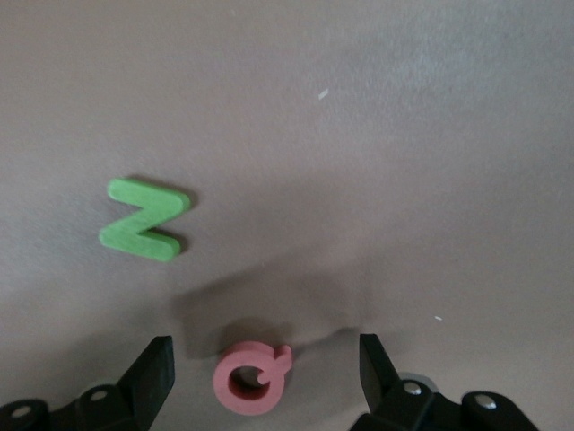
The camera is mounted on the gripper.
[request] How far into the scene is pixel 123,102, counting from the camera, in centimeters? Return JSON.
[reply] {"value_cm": 14.1}
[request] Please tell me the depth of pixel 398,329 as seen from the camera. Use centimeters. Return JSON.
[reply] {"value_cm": 15.6}
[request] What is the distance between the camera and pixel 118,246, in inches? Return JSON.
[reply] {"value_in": 5.7}
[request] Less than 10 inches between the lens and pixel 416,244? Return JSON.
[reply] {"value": true}
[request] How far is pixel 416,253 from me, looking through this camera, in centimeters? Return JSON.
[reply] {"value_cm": 14.9}
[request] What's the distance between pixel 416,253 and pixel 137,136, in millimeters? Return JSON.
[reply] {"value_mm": 128}
